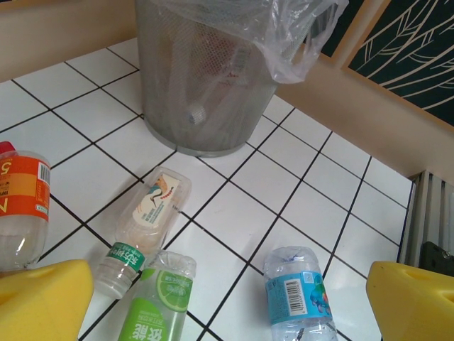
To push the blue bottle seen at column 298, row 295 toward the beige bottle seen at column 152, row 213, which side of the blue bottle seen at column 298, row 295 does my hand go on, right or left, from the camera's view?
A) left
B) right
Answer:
B
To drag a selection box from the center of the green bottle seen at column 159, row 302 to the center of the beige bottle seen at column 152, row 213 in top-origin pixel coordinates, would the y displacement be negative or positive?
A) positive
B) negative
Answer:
B
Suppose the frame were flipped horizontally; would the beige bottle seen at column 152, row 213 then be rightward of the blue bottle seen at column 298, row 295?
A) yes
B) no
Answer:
A
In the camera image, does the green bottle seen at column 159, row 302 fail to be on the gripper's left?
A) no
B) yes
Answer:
A
